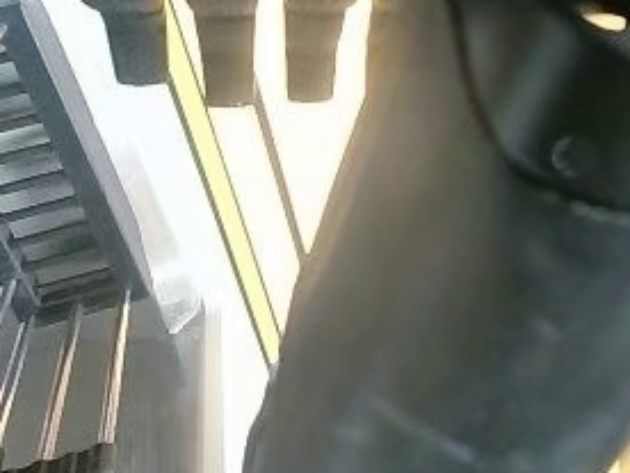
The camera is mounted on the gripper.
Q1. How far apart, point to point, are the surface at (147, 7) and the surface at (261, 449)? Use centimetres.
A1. roughly 8.0 centimeters

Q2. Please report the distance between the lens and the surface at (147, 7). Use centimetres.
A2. roughly 11.9 centimeters

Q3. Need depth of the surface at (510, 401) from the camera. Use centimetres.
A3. roughly 5.5 centimeters

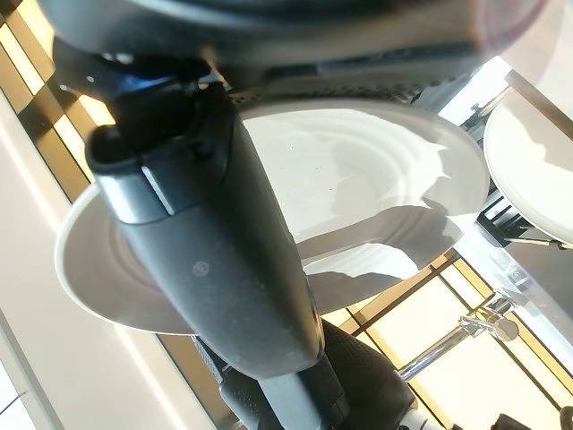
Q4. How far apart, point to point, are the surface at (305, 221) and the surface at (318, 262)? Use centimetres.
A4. roughly 4.7 centimeters

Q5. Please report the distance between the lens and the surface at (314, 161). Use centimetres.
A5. roughly 13.5 centimeters

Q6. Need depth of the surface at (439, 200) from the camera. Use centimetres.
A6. roughly 15.5 centimeters

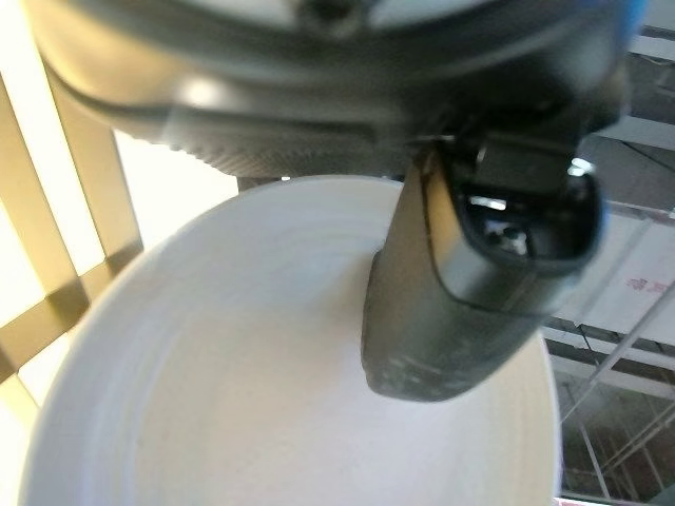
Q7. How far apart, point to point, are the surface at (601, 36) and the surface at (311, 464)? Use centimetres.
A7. roughly 12.3 centimeters

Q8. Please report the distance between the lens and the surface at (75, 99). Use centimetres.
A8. roughly 5.8 centimeters

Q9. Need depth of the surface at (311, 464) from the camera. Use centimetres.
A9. roughly 10.5 centimeters

